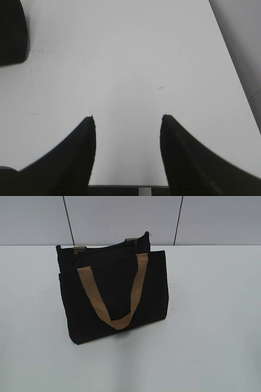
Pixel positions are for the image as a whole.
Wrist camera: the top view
[INFO] the point at (254, 92)–the bag at (12, 34) distance: 0.514 meters
[INFO] the point at (195, 78)–the point at (98, 44) distance: 0.225 meters
[INFO] the point at (12, 5)–the point at (121, 110) distance: 0.286 meters
[INFO] the point at (154, 184)–the point at (157, 187) distance: 0.007 meters
[INFO] depth of the bag at (12, 34): 0.377 meters
